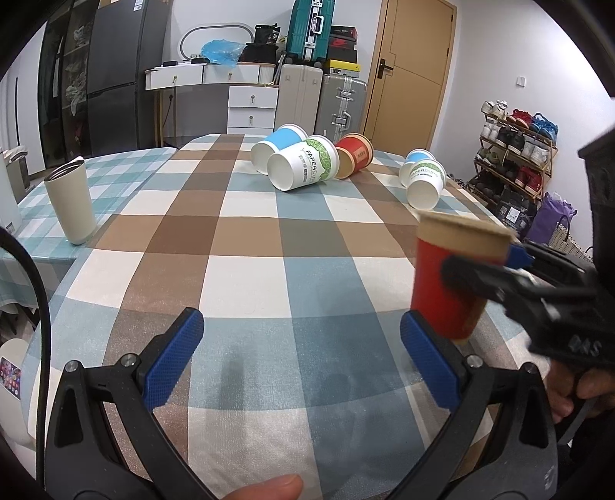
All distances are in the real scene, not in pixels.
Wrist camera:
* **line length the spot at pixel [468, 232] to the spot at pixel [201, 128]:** 90 in
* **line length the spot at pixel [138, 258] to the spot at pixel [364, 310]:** 8 in
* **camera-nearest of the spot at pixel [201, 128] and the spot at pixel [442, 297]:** the spot at pixel [442, 297]
